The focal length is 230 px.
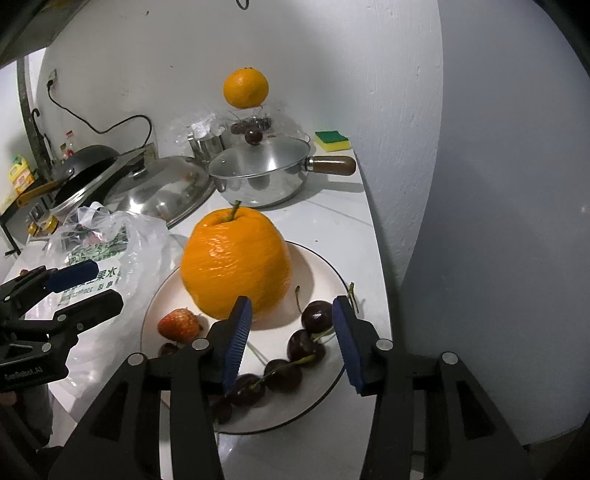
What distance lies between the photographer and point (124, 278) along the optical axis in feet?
0.62

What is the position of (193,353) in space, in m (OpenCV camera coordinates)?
(-0.035, 0.040, 0.068)

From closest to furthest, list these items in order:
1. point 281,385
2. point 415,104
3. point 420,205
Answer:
point 281,385, point 415,104, point 420,205

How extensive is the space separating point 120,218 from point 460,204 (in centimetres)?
50.8

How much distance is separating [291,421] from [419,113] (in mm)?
659

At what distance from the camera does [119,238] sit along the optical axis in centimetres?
28.3

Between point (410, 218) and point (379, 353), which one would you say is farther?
point (410, 218)

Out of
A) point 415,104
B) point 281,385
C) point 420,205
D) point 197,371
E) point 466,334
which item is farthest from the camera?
point 420,205

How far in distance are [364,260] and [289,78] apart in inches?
19.10

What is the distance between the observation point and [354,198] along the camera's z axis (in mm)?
336

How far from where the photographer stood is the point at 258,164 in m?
0.35

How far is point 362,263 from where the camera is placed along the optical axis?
0.786 ft

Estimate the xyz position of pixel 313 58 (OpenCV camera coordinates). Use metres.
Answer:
(0.050, -0.440, 0.415)

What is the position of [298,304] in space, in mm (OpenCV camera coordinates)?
(6, 57, 200)

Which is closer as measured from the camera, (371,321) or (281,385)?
(281,385)

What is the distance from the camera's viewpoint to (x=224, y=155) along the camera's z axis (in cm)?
36.3

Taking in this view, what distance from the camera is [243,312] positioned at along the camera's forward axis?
0.10 metres

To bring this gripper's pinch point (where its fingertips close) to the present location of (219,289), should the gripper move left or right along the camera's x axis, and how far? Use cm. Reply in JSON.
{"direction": "left", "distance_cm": 4.9}

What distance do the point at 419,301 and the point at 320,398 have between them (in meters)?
0.44

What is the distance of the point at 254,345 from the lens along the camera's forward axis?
0.17m

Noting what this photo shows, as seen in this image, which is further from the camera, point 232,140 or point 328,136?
point 232,140

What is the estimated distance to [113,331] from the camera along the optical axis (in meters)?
0.17

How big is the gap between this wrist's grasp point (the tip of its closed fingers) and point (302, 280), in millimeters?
86

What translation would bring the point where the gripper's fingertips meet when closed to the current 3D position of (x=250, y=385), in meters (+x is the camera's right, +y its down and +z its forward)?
(-0.029, 0.061, 0.001)

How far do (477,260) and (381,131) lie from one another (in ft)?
1.38

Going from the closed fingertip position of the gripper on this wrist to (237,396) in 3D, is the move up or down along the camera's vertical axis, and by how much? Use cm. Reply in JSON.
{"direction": "down", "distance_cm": 6.6}

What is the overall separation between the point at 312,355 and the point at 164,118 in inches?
29.03
